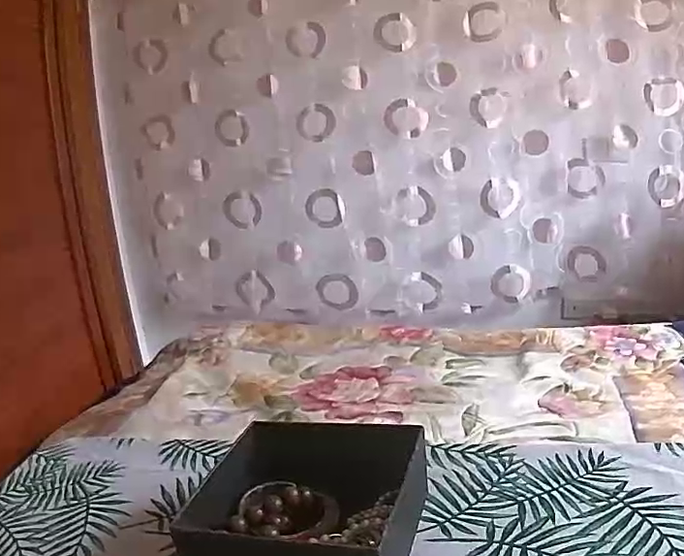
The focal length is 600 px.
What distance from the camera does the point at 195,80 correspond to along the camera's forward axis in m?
2.199

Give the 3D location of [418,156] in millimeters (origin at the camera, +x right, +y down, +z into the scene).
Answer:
(264, -439, 2106)

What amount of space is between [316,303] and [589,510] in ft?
6.522

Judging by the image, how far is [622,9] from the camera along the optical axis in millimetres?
1798

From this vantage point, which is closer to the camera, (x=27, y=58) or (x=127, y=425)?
(x=127, y=425)

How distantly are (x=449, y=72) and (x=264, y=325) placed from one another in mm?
1103

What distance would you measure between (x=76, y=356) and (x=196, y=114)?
120.6 cm

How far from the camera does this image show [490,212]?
2.100m

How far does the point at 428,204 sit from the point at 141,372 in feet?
3.858

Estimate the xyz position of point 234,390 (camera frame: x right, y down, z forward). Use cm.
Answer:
(-23.8, 24.2, 128.9)

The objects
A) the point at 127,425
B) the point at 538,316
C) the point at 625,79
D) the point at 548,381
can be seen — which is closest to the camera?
the point at 127,425

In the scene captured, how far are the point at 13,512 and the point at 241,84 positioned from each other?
1969 mm

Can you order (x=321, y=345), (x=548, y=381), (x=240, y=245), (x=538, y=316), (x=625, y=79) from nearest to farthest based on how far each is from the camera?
(x=548, y=381)
(x=321, y=345)
(x=625, y=79)
(x=538, y=316)
(x=240, y=245)

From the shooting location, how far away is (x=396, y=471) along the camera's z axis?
386 millimetres

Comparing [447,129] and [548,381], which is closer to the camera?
[548,381]

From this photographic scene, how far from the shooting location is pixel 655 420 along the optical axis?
3.146ft

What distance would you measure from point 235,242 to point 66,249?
101.2 centimetres

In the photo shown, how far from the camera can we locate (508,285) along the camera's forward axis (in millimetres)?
2142

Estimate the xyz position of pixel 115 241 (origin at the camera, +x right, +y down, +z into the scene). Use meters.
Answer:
(-0.945, -0.184, 2.392)

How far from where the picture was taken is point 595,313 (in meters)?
2.079

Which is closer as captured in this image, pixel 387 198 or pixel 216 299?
pixel 387 198

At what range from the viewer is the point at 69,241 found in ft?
4.457

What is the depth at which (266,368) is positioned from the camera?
1.401 meters
